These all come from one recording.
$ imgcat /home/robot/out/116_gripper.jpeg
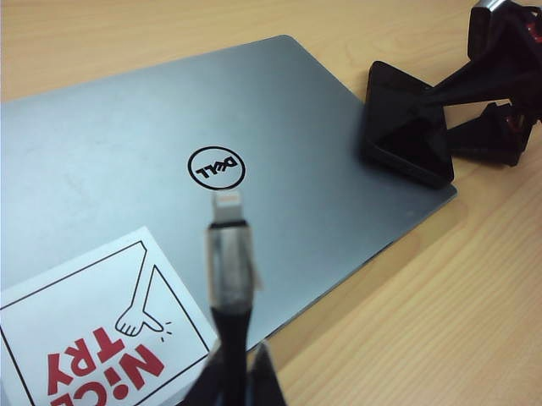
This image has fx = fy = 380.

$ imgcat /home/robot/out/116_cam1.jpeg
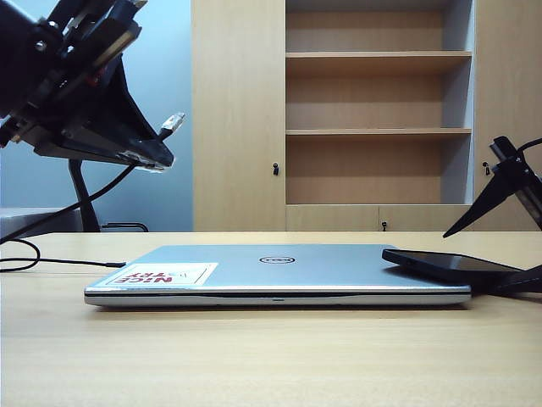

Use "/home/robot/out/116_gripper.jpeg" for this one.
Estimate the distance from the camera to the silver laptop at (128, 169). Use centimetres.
25.2 centimetres
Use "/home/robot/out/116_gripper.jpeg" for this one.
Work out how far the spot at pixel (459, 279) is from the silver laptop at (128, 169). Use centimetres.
24.7 centimetres
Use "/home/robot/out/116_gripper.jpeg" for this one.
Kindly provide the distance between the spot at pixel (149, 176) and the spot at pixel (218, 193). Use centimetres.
4.7 centimetres
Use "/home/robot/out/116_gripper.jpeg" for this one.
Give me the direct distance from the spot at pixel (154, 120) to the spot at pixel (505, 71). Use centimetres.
26.5 centimetres
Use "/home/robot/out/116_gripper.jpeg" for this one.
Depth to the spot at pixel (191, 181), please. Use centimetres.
25.9 centimetres
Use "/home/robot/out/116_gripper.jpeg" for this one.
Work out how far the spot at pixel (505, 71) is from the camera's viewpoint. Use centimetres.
29.2 centimetres
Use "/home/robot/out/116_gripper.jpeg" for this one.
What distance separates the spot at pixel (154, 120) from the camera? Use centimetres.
28.2 centimetres
